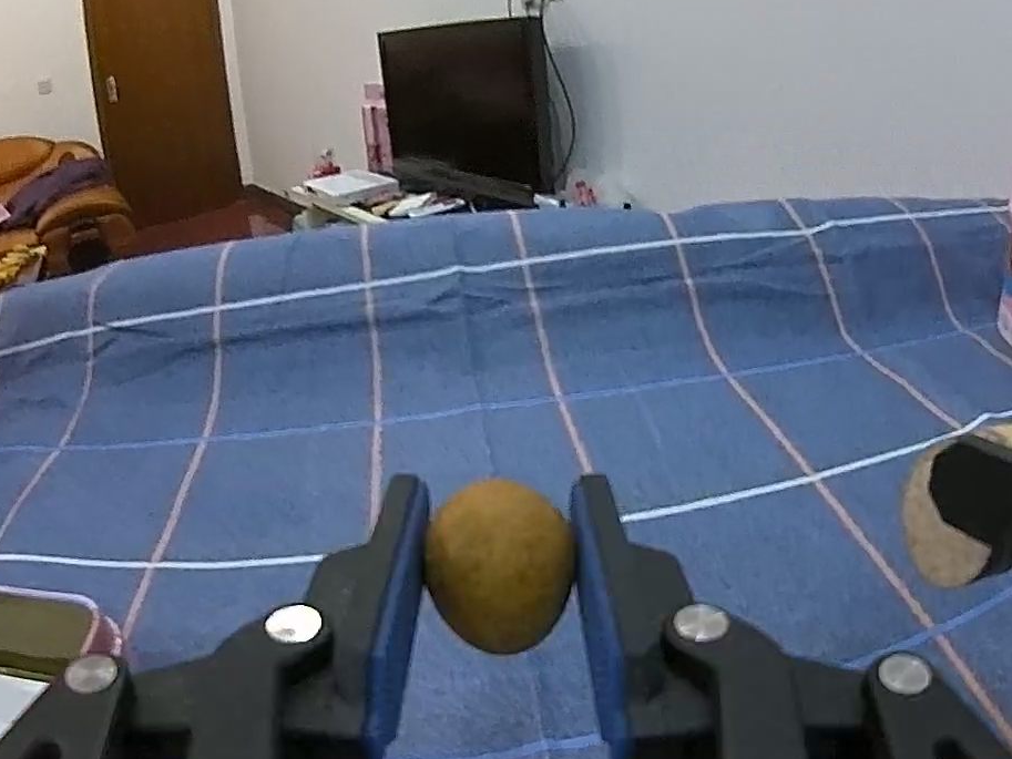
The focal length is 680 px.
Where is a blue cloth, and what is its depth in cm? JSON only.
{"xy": [206, 416], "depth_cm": 33.0}
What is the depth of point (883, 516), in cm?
22.6
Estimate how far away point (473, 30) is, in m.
1.644
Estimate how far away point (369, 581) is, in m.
0.089
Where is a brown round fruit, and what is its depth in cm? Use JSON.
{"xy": [502, 555], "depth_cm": 10.2}
